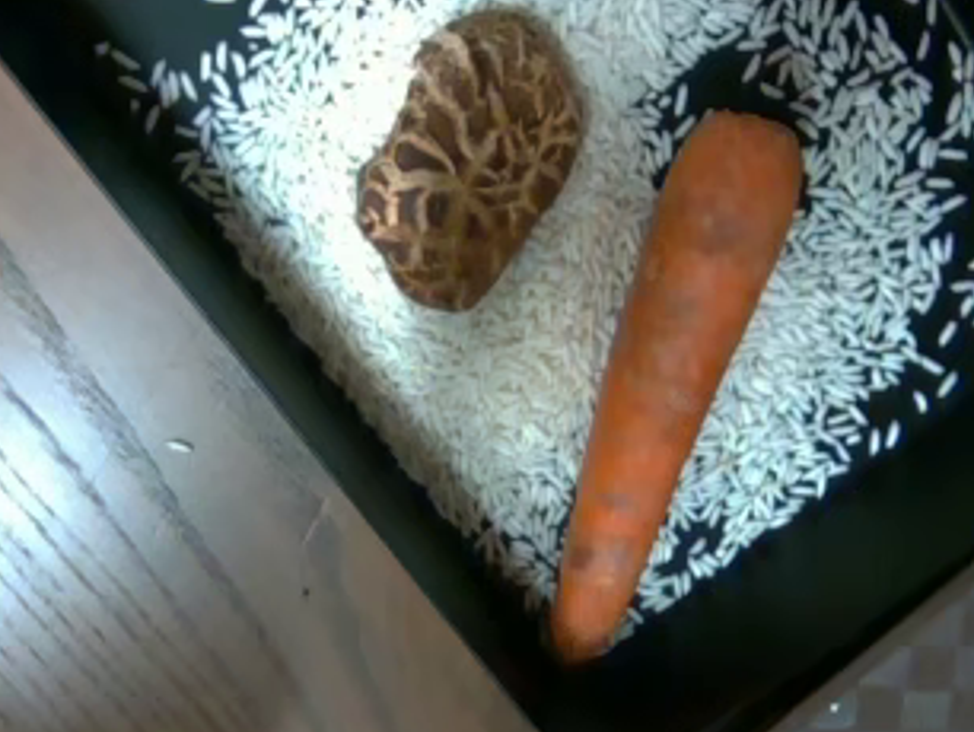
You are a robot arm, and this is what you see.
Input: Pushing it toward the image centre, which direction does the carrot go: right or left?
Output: left
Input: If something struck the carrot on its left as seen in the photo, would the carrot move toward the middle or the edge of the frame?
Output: the edge
